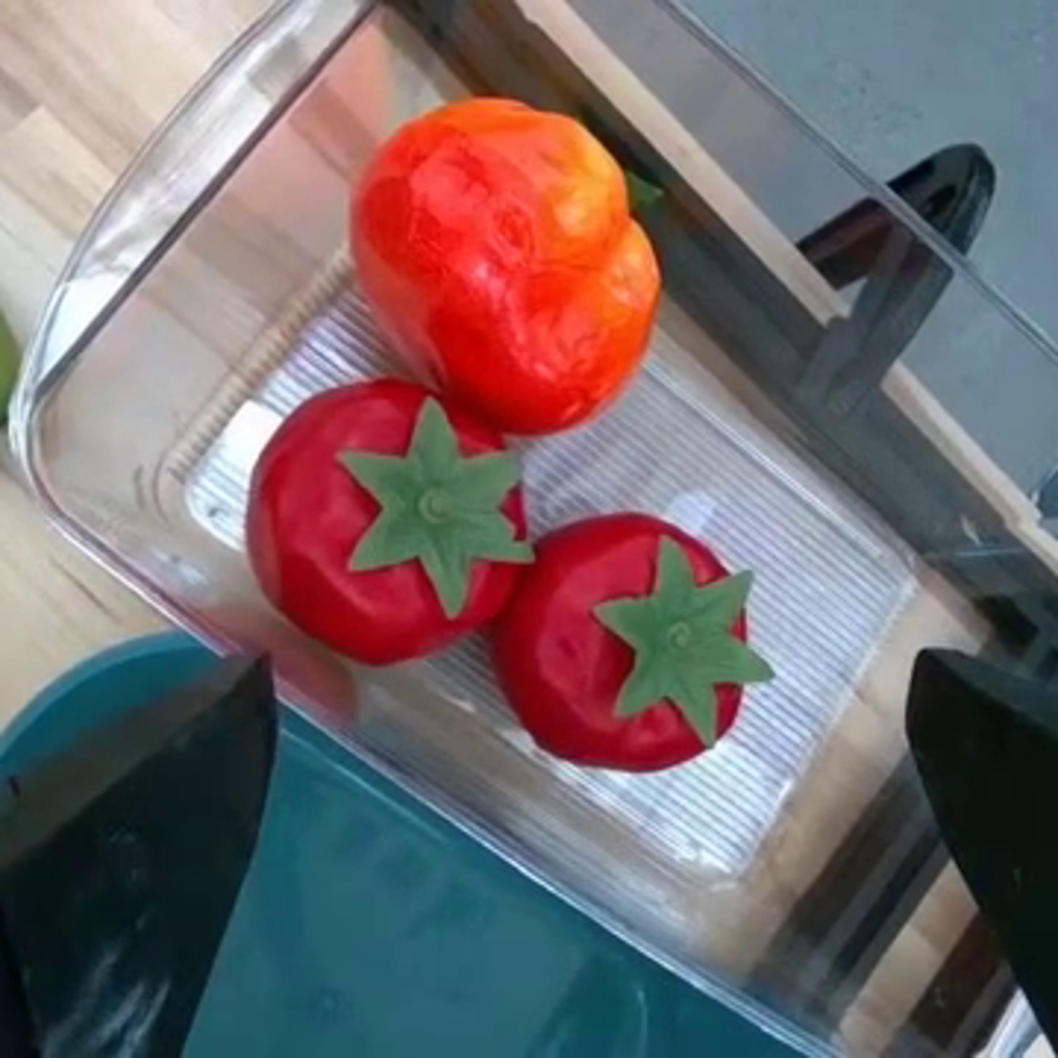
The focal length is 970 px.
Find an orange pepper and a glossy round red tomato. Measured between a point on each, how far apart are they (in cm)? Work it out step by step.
Orange pepper: at (509, 280), depth ≈ 21.0 cm
Glossy round red tomato: at (562, 656), depth ≈ 22.2 cm
Gap across the image ≈ 8.4 cm
Depth gap = 22.2 - 21.0 = 1.2 cm
Straight-line distance = sqrt(gap across the image^2 + depth gap^2) = sqrt(8.4^2 + 1.2^2) = 8.5 cm
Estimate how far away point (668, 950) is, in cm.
20.5
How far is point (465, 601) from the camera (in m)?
0.213
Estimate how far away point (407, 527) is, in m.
0.211
